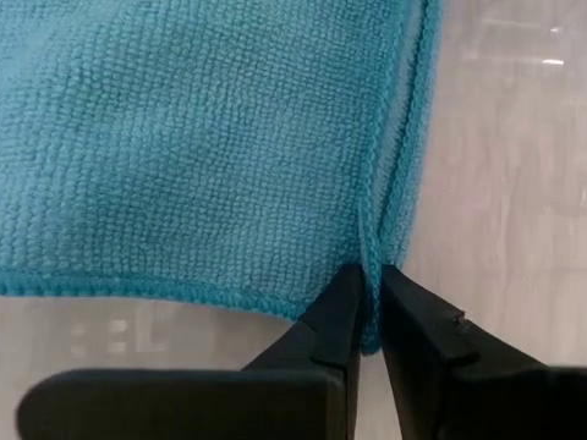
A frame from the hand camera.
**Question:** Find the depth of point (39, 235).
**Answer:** Roughly 97 millimetres from the viewpoint.

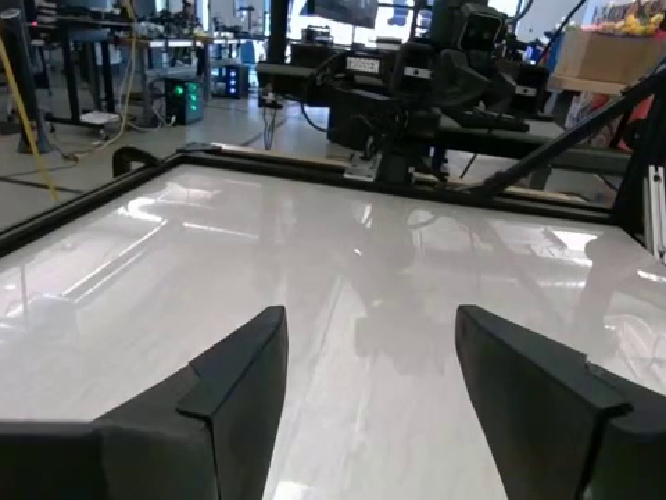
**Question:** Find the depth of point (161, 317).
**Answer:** Roughly 383 millimetres from the viewpoint.

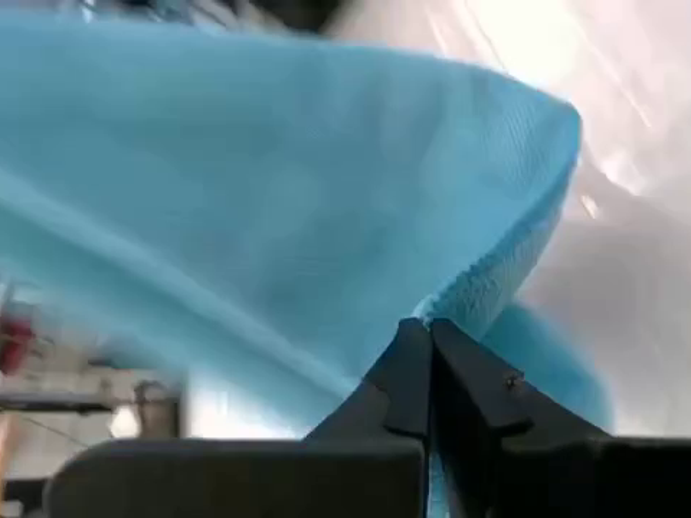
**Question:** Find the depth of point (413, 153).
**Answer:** Roughly 163 millimetres from the viewpoint.

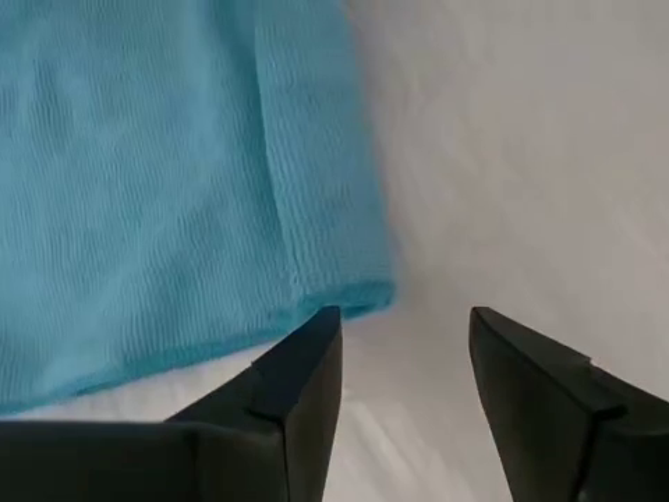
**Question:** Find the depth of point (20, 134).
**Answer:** Roughly 225 millimetres from the viewpoint.

